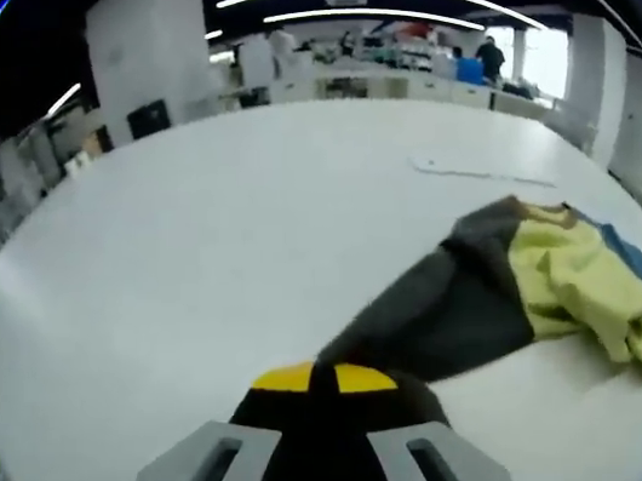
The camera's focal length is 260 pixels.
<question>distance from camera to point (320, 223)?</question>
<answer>10.6 inches from the camera.</answer>
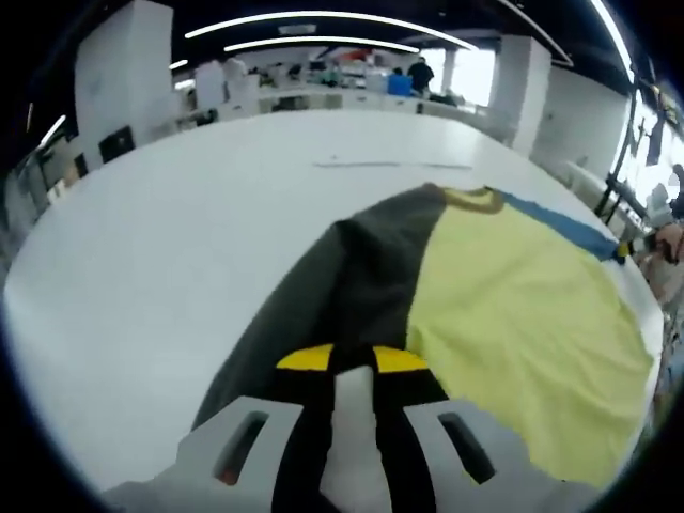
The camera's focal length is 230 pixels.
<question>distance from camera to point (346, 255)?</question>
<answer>6.9 inches from the camera.</answer>
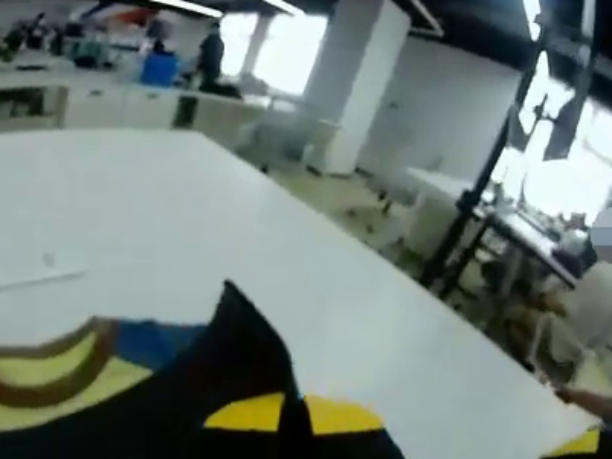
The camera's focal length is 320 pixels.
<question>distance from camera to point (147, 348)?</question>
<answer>8.7 inches from the camera.</answer>
